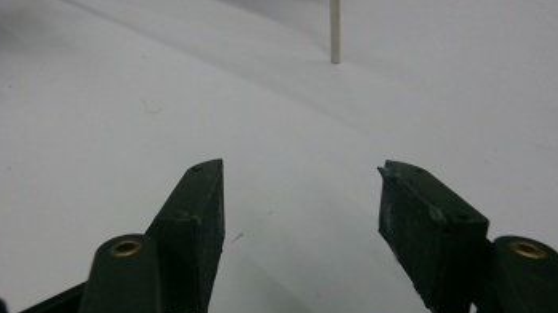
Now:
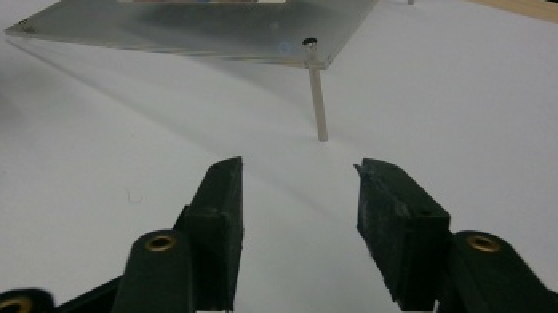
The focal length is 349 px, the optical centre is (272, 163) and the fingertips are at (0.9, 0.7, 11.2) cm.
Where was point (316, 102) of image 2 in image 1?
[332, 17]
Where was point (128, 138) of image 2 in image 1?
[139, 59]
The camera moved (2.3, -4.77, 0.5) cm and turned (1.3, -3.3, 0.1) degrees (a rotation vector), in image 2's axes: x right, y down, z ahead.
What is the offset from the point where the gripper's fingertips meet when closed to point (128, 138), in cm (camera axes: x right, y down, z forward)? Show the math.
In image 1: (139, 59)
Lens distortion: small
With the camera's turn undone = (139, 59) rotated by (-1.3, 3.3, -0.1) degrees = (162, 70)
Disparity in y = 70 - 138 = -68 px
Pixels from centre = 70 - 163 = -93 px
Depth = (focal length * move down - pixels from centre * move ahead) / disparity = (349 * (-4.77) - (-93) * 0.5) / (-68) = (-1664.73 - (-46.5)) / (-68) = -1618.23 / (-68) = 23.8 cm
Right of the camera = (x - centre x) * depth / focal length = (128 - 272) * 23.8 / 349 = -9.8 cm
Down from the camera = (y - centre y) * depth / focal length = (138 - 163) * 23.8 / 349 = -1.7 cm
From the fingertips = (right, down, depth) - fingertips = (-9.8, -1.7, 23.8) - (0.9, 0.7, 11.2) = (-10.7, -2.4, 12.6) cm
Is that point where the fingertips would close? no
